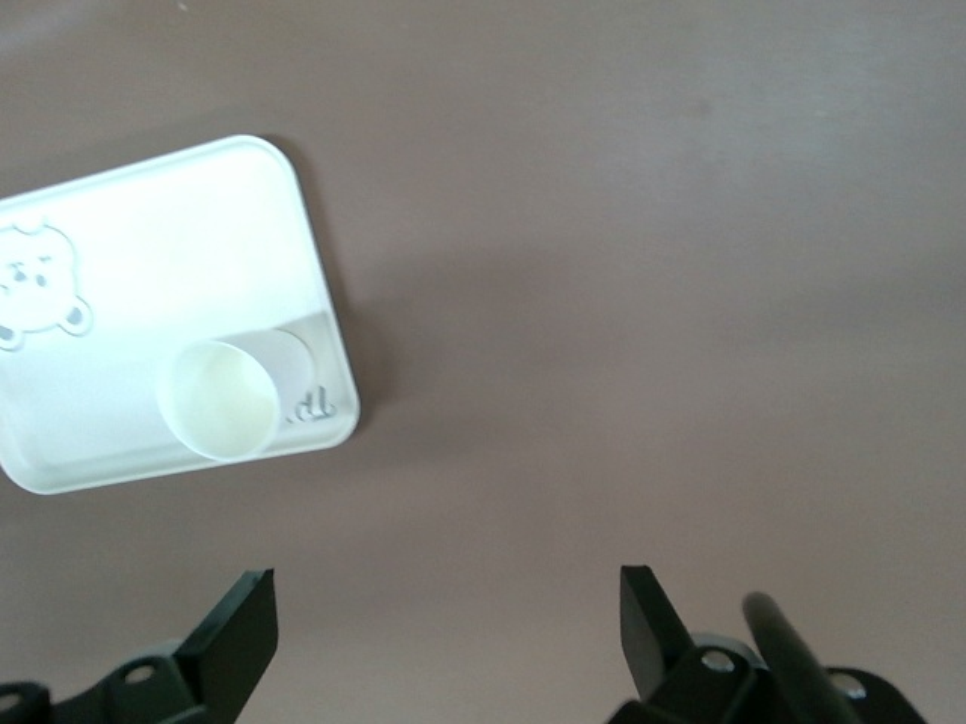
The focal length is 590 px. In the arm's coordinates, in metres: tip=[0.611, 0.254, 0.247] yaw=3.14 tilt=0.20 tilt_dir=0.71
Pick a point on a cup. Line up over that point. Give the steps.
Cup: at (227, 391)
Spot straight below the gripper: (522, 363)
Offset right in the picture ≈ -0.200 m
Offset up in the picture ≈ -0.016 m
Picture right, in the arm's axes = (cos(yaw), sin(yaw)) = (cos(3.14), sin(3.14)) = (-1.000, 0.002)
Picture up, in the arm's axes = (-sin(yaw), cos(yaw)) = (-0.002, -1.000)
Move = offset right * picture right + offset up * picture up = -0.200 * (-1.000, 0.002) + (-0.016) * (-0.002, -1.000) = (0.200, 0.016) m
Target = tip + move = (0.611, 0.254) + (0.200, 0.016) = (0.811, 0.270) m
Distance to move = sqrt(0.200^2 + 0.016^2) = 0.201 m
Already lined up (within 0.02 m)? 0.201 >= 0.02, so no
